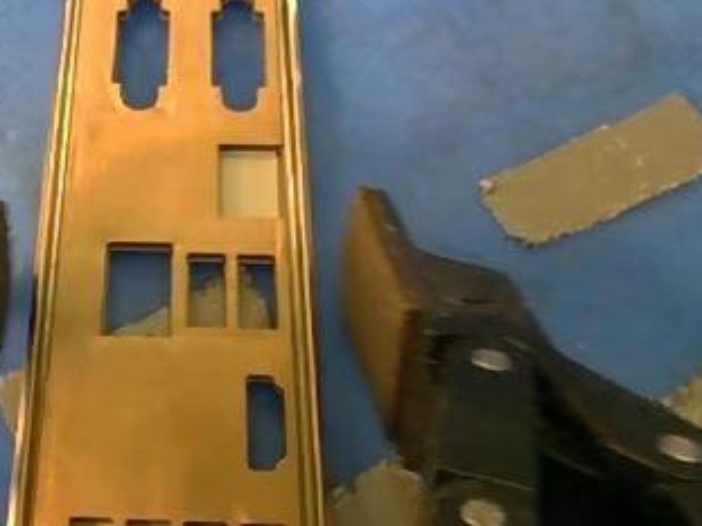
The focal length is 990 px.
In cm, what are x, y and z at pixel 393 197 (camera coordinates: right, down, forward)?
(0.7, -1.3, 19.7)

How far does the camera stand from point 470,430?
4.54 inches

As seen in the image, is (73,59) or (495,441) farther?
(73,59)

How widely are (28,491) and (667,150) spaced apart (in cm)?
13.9

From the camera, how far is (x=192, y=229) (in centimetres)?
17.8

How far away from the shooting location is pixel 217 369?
16.7 centimetres

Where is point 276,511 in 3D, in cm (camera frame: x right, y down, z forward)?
(-1.2, 3.9, 15.8)

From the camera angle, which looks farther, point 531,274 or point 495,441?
point 531,274

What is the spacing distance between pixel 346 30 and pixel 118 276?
0.078 meters

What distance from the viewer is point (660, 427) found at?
12.2 centimetres

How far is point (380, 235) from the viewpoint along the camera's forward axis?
6.09 inches

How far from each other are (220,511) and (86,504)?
0.021m

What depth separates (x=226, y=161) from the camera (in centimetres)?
18.8

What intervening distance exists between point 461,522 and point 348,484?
69 mm

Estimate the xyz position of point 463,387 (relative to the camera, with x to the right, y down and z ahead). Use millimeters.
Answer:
(12, 15, 123)

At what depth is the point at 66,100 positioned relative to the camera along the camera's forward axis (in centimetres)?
19.0

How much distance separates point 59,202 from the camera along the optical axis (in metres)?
0.177

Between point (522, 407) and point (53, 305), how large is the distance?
0.279 ft

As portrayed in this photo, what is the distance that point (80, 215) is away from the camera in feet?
0.577
